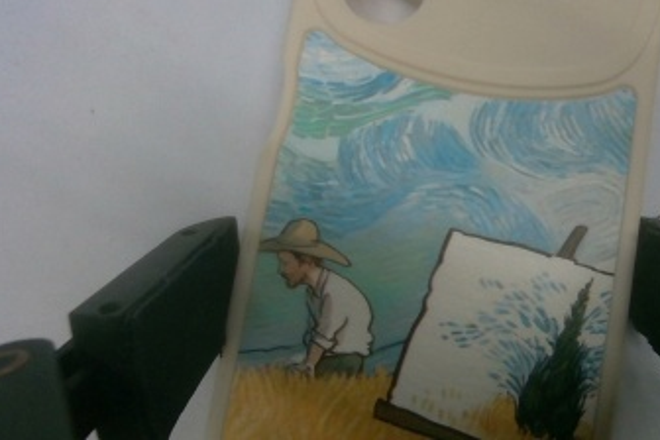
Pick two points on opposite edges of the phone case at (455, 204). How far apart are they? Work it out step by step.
Actual span: about 7.3 cm
Edge pixels: (256, 179), (636, 227)
Span in the image = sqrt((636 - 256)^2 + (227 - 179)^2) = 383 px
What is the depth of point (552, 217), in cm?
7.7
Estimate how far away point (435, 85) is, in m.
0.079
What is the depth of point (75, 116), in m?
0.103
